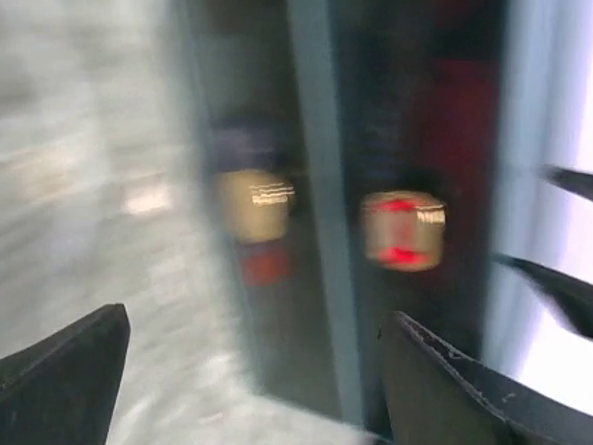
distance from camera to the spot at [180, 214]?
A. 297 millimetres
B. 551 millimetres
A
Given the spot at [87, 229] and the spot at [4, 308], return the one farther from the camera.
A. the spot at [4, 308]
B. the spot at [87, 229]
B
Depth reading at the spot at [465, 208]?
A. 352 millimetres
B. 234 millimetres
B
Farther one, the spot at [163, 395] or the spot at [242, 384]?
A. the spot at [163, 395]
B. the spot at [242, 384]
B
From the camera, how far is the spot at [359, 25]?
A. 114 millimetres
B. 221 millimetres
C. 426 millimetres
B
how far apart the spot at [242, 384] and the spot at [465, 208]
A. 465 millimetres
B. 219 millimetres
B
